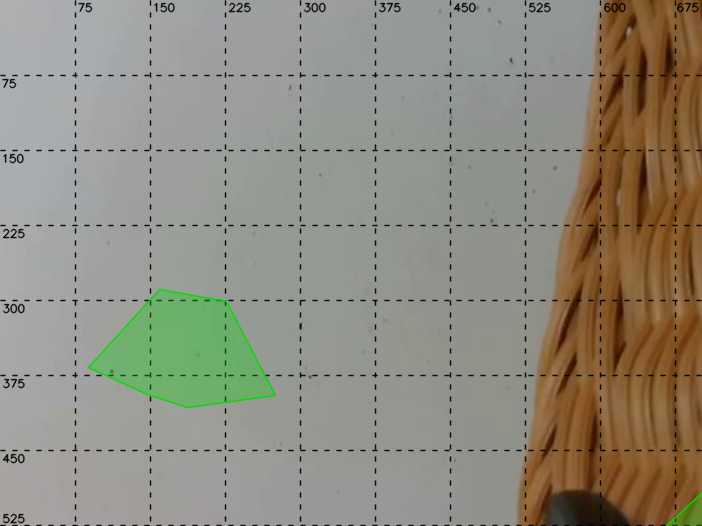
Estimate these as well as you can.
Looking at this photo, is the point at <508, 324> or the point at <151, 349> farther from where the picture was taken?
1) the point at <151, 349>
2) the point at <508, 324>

2

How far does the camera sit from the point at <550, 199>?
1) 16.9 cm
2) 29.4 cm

2

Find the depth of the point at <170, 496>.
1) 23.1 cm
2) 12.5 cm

1

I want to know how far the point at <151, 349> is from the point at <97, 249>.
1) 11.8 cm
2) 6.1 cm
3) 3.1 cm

3

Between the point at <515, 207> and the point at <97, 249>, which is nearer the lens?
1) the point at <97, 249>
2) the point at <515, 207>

1

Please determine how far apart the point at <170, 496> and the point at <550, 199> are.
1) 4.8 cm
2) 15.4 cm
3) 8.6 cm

2

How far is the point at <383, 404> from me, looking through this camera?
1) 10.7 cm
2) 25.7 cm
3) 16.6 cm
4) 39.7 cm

2

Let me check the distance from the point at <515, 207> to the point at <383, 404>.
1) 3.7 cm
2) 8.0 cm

2

